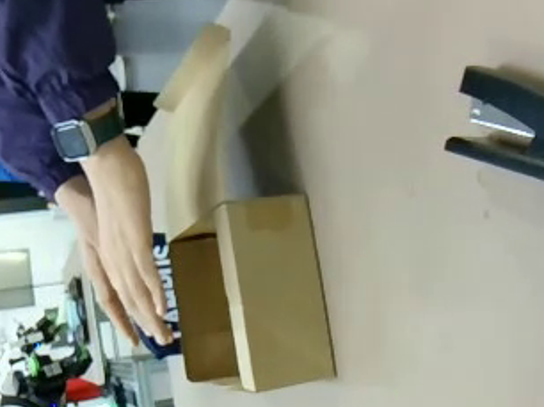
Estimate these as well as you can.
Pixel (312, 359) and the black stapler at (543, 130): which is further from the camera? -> Pixel (312, 359)
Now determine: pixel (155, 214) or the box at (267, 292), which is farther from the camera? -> Pixel (155, 214)
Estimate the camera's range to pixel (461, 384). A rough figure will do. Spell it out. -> Forty-four centimetres
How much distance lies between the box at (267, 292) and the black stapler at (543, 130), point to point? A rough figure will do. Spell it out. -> Thirty-four centimetres
